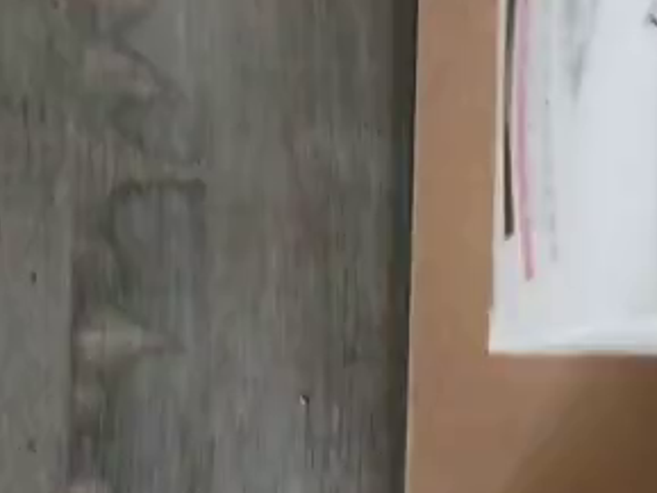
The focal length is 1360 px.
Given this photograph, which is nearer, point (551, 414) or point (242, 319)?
point (551, 414)

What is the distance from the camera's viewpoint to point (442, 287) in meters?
0.34

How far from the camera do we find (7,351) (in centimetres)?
40.3

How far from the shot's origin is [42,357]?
0.40 m

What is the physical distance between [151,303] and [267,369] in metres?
0.04

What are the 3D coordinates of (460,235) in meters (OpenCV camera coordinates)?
(0.033, -0.003, 0.344)

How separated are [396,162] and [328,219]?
0.089 feet

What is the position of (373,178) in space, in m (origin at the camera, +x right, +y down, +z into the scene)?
(0.014, -0.021, 0.416)

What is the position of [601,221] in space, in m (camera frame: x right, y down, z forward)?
(0.044, -0.004, 0.221)

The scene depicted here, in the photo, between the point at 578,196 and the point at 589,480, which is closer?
the point at 578,196

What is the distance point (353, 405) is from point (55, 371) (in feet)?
0.29

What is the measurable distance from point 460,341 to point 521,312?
51 mm

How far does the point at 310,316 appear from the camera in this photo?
41.0cm

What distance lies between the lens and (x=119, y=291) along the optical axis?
407 millimetres

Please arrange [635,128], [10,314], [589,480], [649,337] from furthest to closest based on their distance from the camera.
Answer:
[10,314], [589,480], [649,337], [635,128]

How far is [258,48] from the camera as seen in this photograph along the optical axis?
418mm

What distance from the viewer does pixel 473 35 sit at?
0.35m

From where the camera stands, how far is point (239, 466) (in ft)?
1.32

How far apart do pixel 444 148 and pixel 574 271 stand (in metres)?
0.11

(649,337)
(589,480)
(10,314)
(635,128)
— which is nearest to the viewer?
(635,128)

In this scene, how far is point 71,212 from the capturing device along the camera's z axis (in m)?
0.41

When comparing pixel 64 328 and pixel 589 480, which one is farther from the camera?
pixel 64 328
